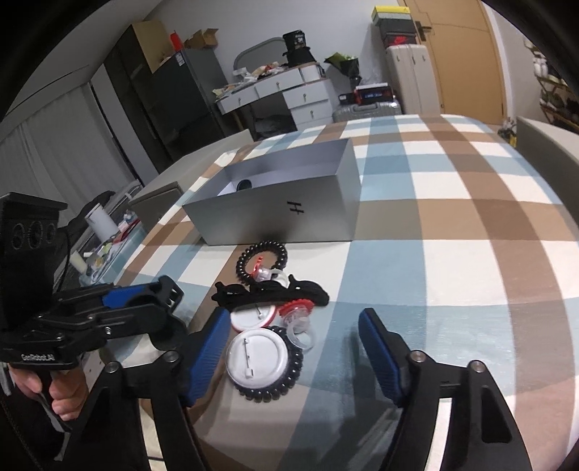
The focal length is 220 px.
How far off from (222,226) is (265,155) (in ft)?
0.343

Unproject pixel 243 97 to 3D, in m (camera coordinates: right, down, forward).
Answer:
(-0.438, -1.286, 1.501)

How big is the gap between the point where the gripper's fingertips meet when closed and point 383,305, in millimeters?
57

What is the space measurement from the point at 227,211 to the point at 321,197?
0.099 m

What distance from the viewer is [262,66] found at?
154.0cm

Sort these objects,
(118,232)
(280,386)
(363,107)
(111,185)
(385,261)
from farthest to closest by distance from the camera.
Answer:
(111,185)
(363,107)
(118,232)
(385,261)
(280,386)

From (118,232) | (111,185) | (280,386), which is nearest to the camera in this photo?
(280,386)

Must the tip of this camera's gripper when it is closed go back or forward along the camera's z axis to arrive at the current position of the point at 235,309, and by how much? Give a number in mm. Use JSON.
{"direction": "forward", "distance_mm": 44}

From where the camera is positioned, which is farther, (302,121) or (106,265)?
(302,121)

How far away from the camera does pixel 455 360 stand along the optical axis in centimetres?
9.2

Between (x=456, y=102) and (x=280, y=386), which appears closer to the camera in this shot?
(x=280, y=386)

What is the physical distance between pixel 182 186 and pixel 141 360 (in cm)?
44.3

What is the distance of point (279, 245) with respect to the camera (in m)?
0.209

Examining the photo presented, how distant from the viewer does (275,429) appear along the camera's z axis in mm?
99

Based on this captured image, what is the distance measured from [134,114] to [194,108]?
1.074 metres

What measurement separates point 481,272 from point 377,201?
0.131m

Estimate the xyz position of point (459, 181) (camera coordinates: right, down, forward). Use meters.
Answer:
(0.189, -0.081, 0.198)

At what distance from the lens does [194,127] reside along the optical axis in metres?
1.781

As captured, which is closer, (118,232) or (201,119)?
(118,232)

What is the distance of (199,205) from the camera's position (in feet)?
0.716

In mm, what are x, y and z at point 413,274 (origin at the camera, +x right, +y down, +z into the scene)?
(85, 16, 145)

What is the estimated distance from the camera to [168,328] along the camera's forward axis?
127 millimetres

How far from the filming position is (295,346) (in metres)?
0.133

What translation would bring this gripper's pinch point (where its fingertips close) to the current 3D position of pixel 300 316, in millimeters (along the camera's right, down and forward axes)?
(2, 5, 12)

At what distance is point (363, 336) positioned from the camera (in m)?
0.105

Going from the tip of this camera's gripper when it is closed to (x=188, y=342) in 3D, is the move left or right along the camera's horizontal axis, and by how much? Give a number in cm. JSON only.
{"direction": "left", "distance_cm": 4.6}

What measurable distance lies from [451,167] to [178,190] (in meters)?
0.567
